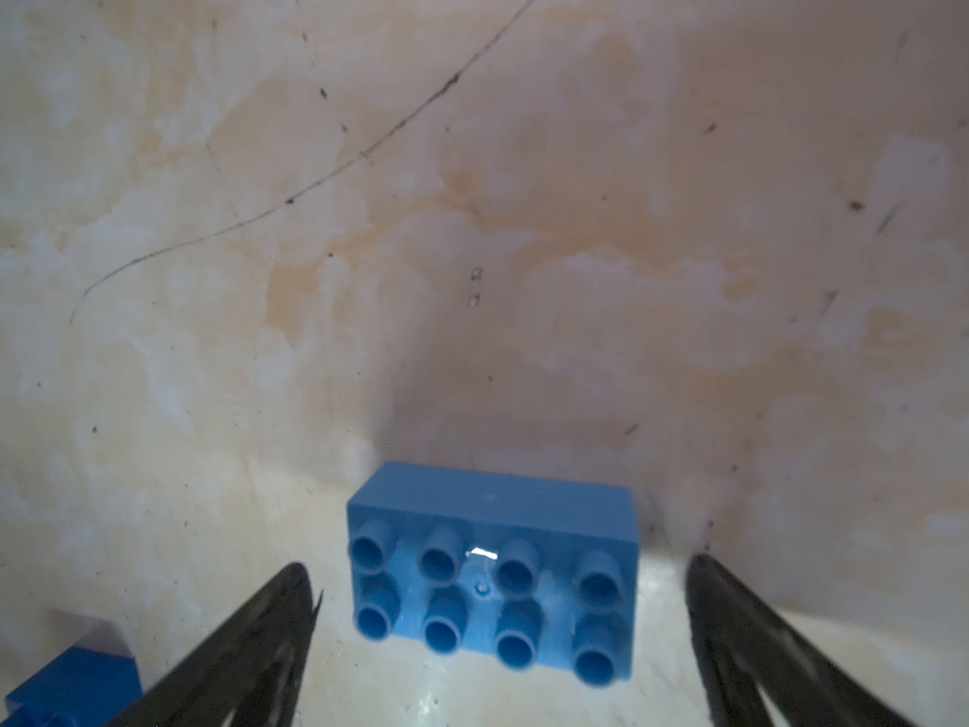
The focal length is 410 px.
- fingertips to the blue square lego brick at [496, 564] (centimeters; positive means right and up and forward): -0.1, 1.4, -0.6
